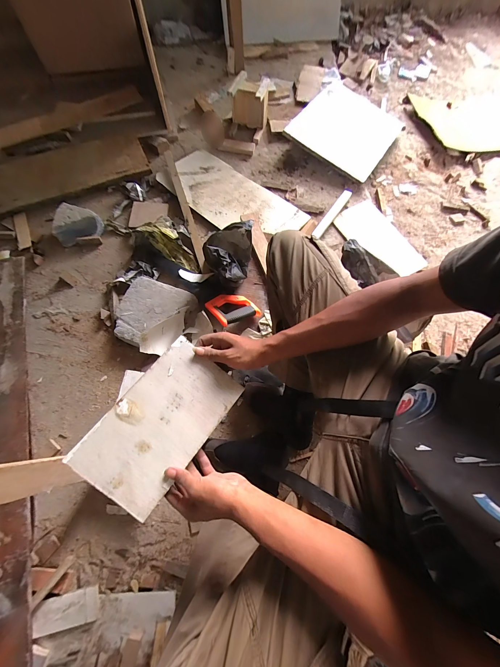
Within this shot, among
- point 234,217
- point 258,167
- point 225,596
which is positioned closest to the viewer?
point 225,596

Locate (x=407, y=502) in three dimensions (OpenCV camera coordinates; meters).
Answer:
(0.175, 0.188, 0.288)

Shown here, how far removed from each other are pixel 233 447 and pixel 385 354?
15.76 inches

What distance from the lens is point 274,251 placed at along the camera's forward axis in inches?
22.12

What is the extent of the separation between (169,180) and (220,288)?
516 millimetres

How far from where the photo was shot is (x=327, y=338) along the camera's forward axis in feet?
1.436

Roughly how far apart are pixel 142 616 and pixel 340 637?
0.499 meters

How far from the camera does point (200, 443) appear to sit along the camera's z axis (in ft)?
1.391

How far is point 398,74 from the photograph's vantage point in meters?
1.438

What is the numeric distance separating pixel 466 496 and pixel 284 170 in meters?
1.141

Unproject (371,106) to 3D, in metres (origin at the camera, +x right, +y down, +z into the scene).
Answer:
(0.549, -1.027, 1.171)

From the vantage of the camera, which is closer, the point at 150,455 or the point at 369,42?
the point at 150,455

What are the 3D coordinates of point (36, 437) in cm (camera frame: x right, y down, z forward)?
(-55.7, 27.2, 67.4)

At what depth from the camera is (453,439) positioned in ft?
0.866

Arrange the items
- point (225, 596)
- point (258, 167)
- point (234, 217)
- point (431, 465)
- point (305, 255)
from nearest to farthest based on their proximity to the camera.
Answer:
point (431, 465) → point (225, 596) → point (305, 255) → point (234, 217) → point (258, 167)

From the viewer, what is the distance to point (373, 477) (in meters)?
0.346

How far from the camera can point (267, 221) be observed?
94.3 cm

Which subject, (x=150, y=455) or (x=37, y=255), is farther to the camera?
(x=37, y=255)

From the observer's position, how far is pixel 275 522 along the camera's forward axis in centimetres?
33.6

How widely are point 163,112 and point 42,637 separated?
160.0 centimetres

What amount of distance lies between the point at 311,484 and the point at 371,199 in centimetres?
105.5

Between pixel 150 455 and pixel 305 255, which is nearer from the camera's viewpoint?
pixel 150 455

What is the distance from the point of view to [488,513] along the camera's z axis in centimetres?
19.2
